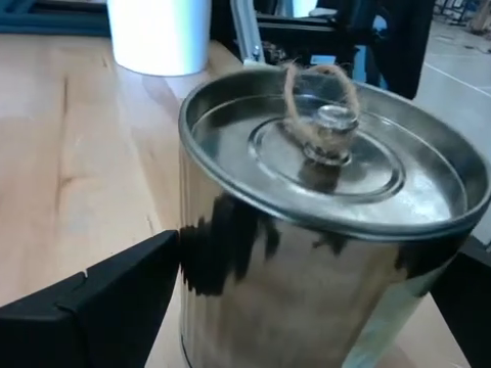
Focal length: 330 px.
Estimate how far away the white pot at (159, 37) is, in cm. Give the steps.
Actual size ~ 9.1 cm
Opposite edges: (112, 38), (208, 38)
Apparent size = 208 - 112 = 96 px
Depth = focal length * actual size / apparent size = 330 * 9.1 / 96 = 31.3 cm
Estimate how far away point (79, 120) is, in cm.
23.9
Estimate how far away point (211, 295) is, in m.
0.084
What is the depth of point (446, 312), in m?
0.093
